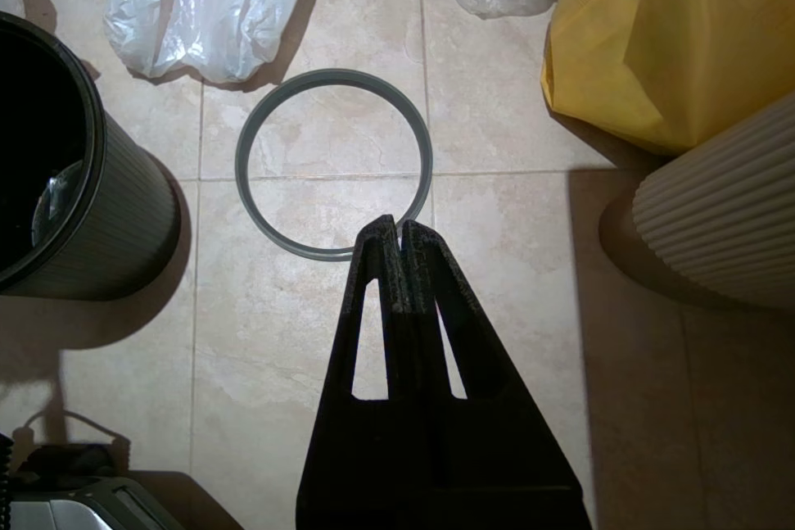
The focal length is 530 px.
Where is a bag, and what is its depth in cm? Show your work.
Location: (201, 20)
Edges: (104, 21), (286, 21)
Apparent size = 286 - 104 = 182 px
Physical size: about 22.4 cm
Distance = focal length * physical size / apparent size = 530 * 22.4 / 182 = 65.2 cm
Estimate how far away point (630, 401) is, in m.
0.639
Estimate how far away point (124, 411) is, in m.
0.652
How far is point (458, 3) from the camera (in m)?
0.724
